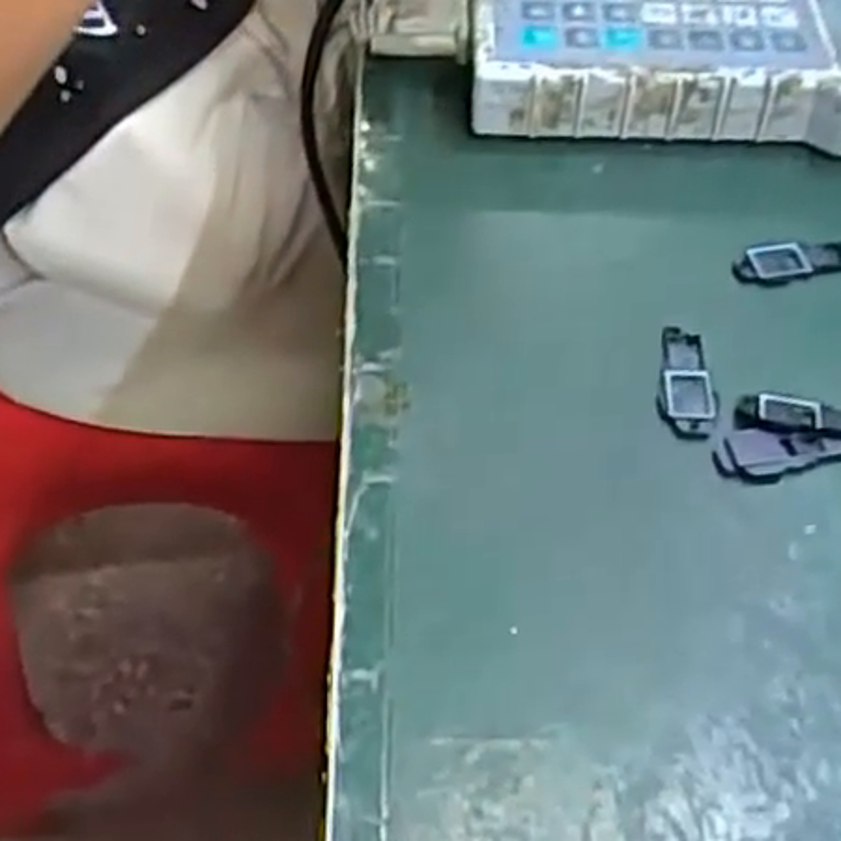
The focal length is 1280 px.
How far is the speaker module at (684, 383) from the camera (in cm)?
37.7
